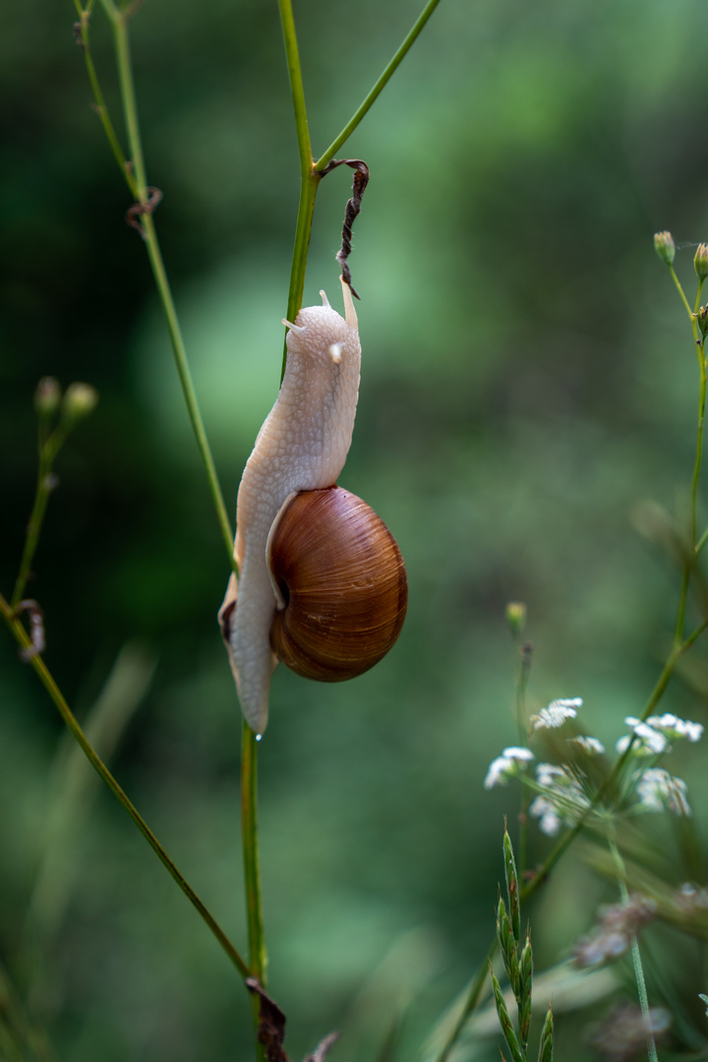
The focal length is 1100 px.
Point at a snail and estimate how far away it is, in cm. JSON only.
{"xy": [308, 528], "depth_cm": 22.3}
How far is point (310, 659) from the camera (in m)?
0.223
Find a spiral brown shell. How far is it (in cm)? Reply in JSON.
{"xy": [335, 586], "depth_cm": 21.6}
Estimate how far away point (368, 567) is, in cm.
21.5
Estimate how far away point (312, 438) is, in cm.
23.2
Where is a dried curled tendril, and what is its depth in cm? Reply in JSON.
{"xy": [349, 211], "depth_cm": 19.8}
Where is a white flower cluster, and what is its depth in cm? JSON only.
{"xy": [657, 734], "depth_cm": 19.5}
